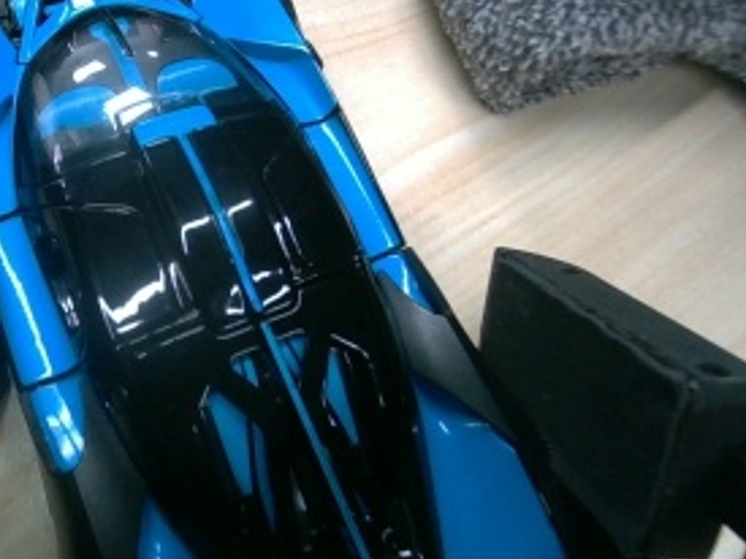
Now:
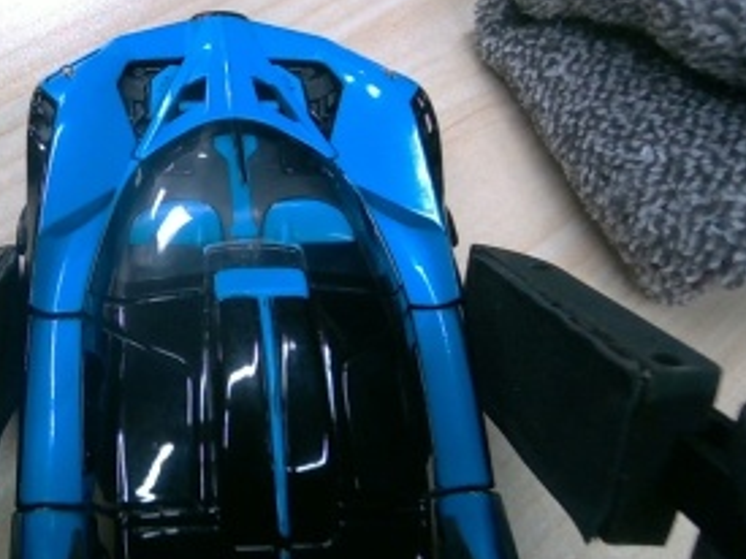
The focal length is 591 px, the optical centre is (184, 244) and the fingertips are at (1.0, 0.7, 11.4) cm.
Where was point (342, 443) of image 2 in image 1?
[265, 198]
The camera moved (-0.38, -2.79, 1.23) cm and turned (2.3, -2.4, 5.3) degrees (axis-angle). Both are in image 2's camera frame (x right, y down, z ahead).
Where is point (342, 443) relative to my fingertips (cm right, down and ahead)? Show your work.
Match in image 1: (265, 198)
Lens distortion: small
With the camera's turn undone = (265, 198) rotated by (-2.3, 2.4, -5.3) degrees = (287, 213)
Parallax in y = 213 - 443 = -230 px
Pixels from centre = 213 - 244 = -31 px
Depth = (focal length × move down - pixels from centre × move ahead) / parallax = (591 × (-2.79) - (-31) × 1.23) / (-230) = (-1648.89 - (-38.13)) / (-230) = -1610.76 / (-230) = 7.0 cm
Right of the camera = (x - centre x) × depth / focal length = (342 - 184) × 7.0 / 591 = 1.9 cm
Down from the camera = (y - centre y) × depth / focal length = (443 - 244) × 7.0 / 591 = 2.4 cm
Offset = (right, down, depth) - fingertips = (1.9, 2.4, 7.0) - (1.0, 0.7, 11.4) = (0.9, 1.7, -4.4) cm
If I closed now, would that point be between the fingertips? maybe
